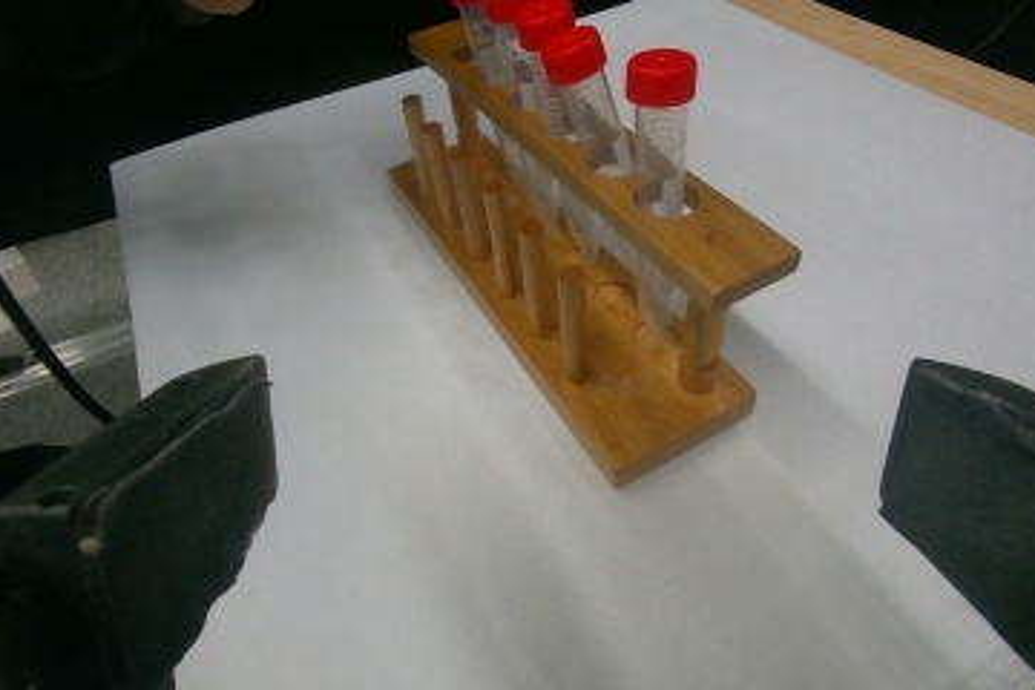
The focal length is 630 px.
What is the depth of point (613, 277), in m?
0.294
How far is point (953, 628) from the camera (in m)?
0.195
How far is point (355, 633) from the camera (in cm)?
21.0
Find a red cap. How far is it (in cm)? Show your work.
Location: (659, 76)
Edges: (628, 77), (697, 77)
Apparent size = 697 - 628 = 69 px
True size ≈ 2.0 cm
Distance = focal length × true size / apparent size = 630 × 2.0 / 69 = 18.3 cm
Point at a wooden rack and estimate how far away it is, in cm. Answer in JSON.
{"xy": [648, 395], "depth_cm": 24.7}
